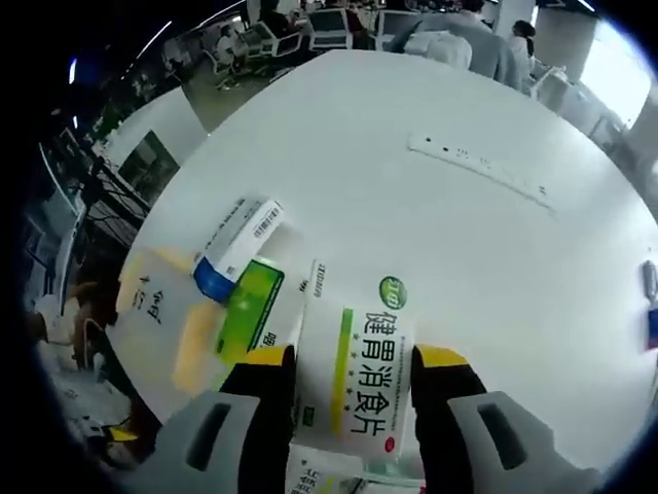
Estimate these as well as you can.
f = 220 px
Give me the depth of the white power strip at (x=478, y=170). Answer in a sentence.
Measured from the camera, the white power strip at (x=478, y=170) is 11.2 inches away.
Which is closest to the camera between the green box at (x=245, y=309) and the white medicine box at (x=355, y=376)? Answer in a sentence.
Of the green box at (x=245, y=309) and the white medicine box at (x=355, y=376), the camera is closer to the white medicine box.
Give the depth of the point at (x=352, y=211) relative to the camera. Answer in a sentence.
From the lens, the point at (x=352, y=211) is about 10.4 inches away.
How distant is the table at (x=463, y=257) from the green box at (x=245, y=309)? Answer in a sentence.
The distance of the green box at (x=245, y=309) from the table at (x=463, y=257) is about 9.6 inches.
